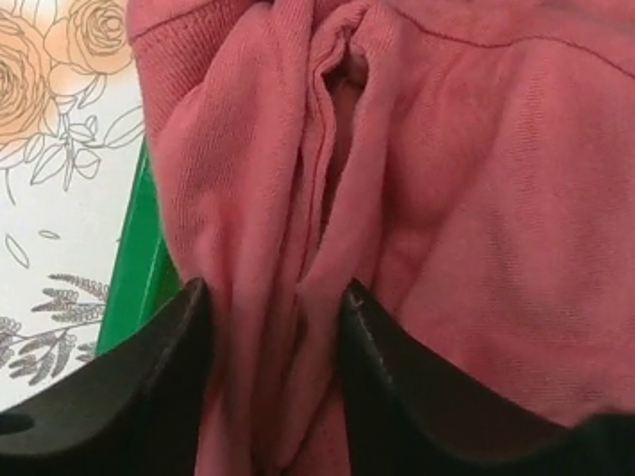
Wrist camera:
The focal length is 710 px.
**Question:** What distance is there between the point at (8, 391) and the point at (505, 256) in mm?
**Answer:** 177

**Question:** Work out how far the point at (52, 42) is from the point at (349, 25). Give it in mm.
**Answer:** 122

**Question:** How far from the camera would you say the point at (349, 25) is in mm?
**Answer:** 136

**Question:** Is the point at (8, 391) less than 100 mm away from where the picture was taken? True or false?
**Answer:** false

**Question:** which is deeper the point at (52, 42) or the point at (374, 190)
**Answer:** point at (52, 42)

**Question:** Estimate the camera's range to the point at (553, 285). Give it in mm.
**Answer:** 144

